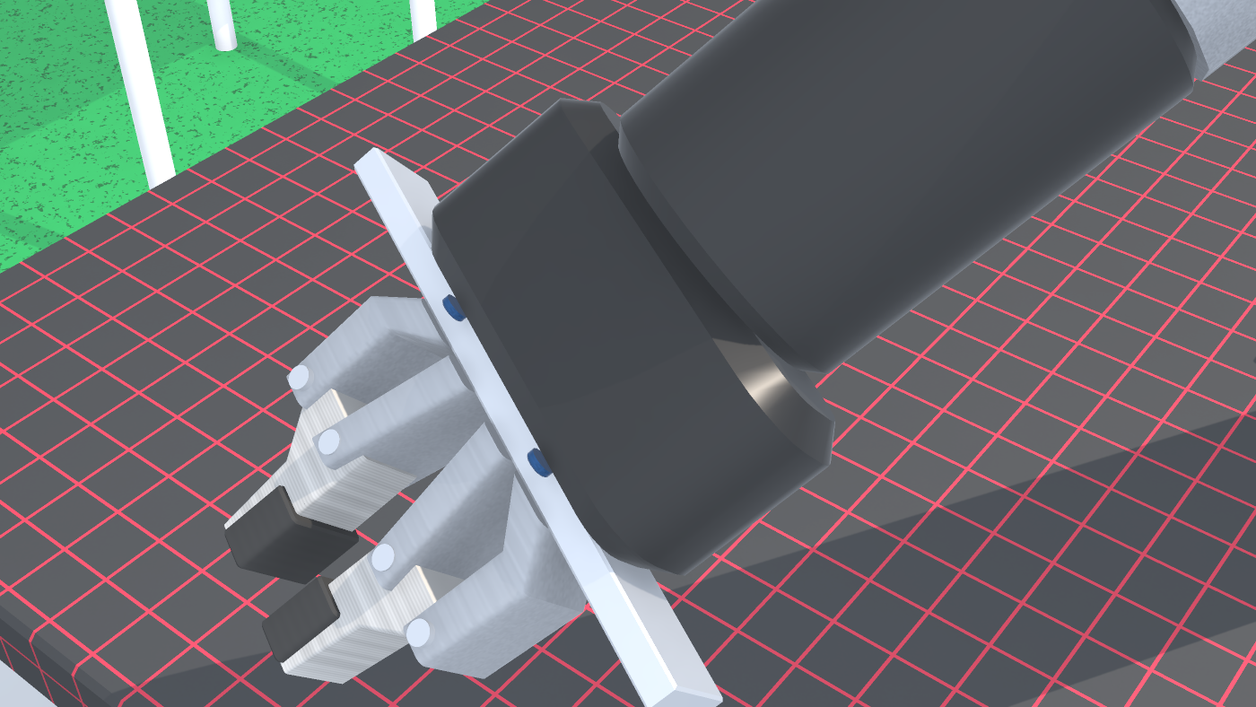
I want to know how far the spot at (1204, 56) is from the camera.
22.9 centimetres.

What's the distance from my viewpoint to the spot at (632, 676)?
23.3 centimetres.

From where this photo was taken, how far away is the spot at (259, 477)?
44.4 centimetres.

